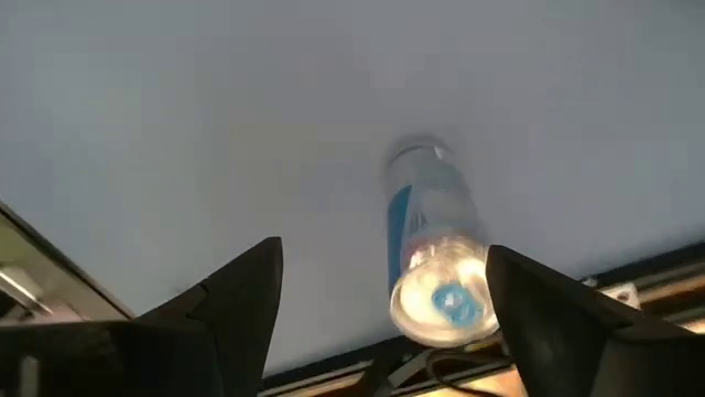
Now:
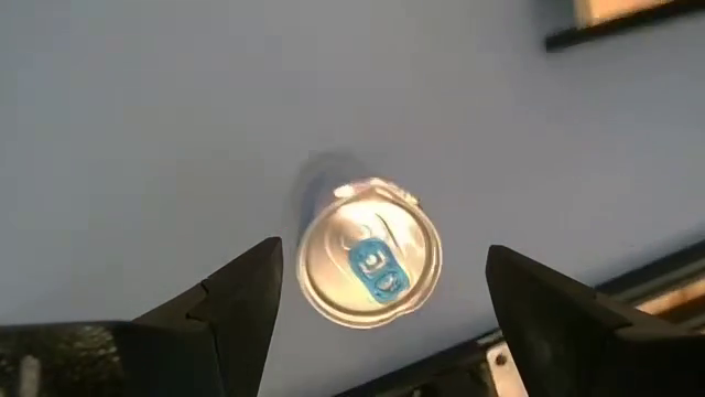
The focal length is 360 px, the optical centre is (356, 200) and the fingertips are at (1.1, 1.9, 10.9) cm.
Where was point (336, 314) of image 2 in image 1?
[413, 330]
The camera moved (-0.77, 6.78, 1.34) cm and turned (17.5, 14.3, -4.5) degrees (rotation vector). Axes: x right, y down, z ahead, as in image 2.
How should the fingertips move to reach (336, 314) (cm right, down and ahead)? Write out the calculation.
Same point in image 1: (413, 330)
Lens distortion: small
Without the rotation = (413, 330) rotated by (-17.5, -14.3, 4.5) degrees = (307, 475)
Shift in y = 475 - 314 = 161 px
Pixels from centre = 475 - 200 = 275 px
Depth = (focal length × move down - pixels from centre × move ahead) / shift = (360 × 6.78 - 275 × 1.34) / 161 = (2440.8 - 368.5) / 161 = 2072.3 / 161 = 12.9 cm
Right of the camera = (x - centre x) × depth / focal length = (336 - 356) × 12.9 / 360 = -0.7 cm
Down from the camera = (y - centre y) × depth / focal length = (314 - 200) × 12.9 / 360 = 4.1 cm
Offset = (right, down, depth) - fingertips = (-0.7, 4.1, 12.9) - (1.1, 1.9, 10.9) = (-1.8, 2.2, 2.0) cm
Between the fingers? no
